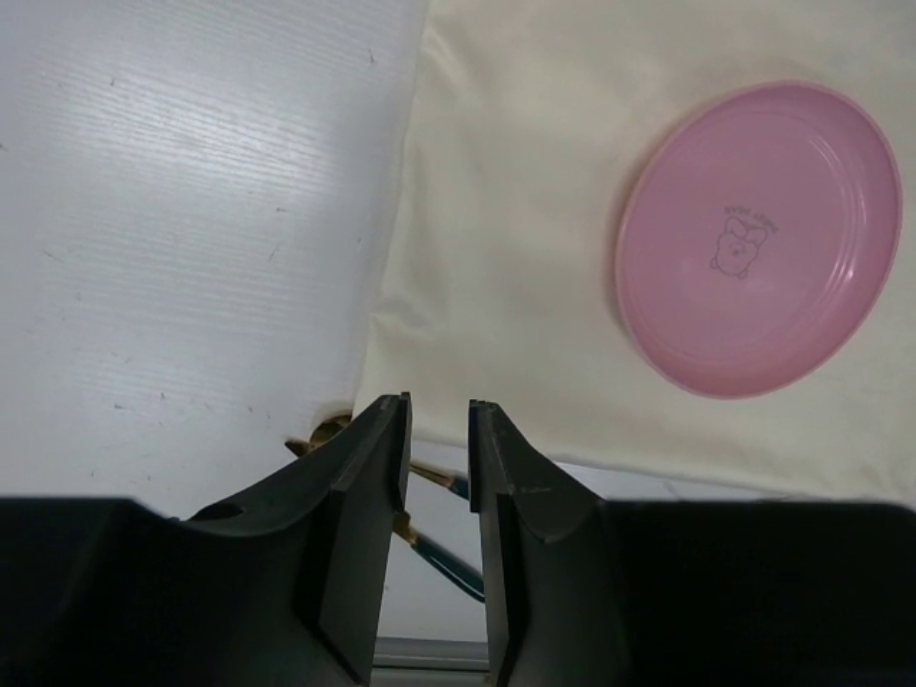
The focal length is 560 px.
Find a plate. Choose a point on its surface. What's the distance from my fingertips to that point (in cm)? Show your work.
Where the fingertips would meet: pixel (435, 411), depth: about 14.9 cm
Plate: pixel (759, 236), depth: about 37.2 cm
Ahead = object depth - fingertip depth = 37.2 - 14.9 = 22.3 cm
Right of the fingertips: about 20.7 cm
Down from the fingertips: about -9.1 cm
Straight-line distance = sqrt(ahead^2 + right^2 + down^2) = sqrt(22.3^2 + 20.7^2 + (-9.1)^2) = 31.8 cm
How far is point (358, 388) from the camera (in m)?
0.36
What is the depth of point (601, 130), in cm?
33.3
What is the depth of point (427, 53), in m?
0.30
